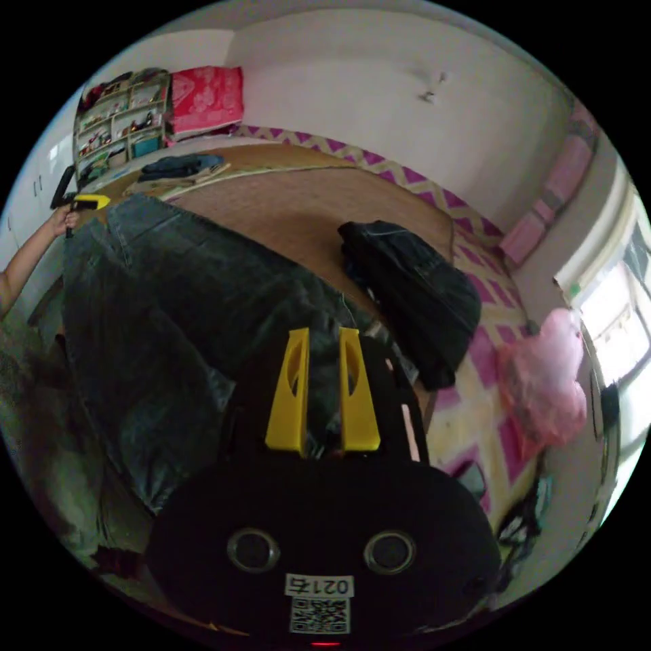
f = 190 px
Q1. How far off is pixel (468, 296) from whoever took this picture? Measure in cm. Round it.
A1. approx. 40 cm

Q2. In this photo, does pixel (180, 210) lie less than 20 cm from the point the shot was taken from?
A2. no

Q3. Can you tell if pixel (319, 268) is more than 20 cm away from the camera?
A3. yes

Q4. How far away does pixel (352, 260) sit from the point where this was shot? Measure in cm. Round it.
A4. approx. 44 cm

